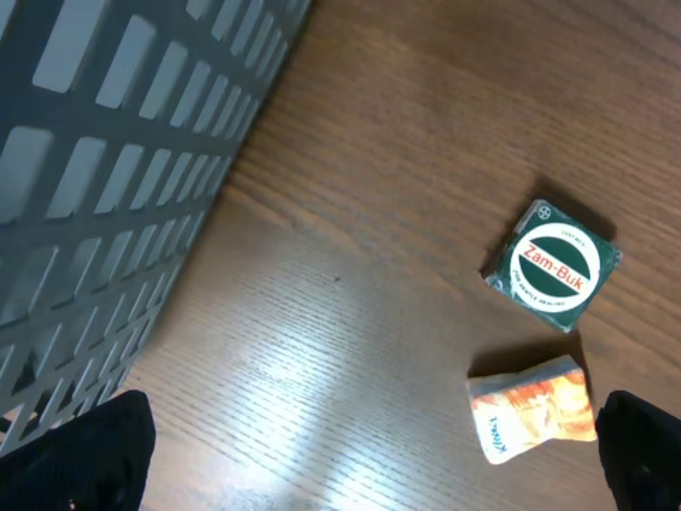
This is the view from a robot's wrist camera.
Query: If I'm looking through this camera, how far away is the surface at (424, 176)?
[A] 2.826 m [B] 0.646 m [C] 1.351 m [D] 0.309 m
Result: D
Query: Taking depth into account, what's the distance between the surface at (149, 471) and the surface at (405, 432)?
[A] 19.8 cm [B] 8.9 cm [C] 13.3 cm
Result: A
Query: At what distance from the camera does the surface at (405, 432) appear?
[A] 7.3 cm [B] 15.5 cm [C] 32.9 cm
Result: C
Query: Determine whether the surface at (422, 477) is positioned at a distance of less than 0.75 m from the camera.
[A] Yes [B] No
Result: A
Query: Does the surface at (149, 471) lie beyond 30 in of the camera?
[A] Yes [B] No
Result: B
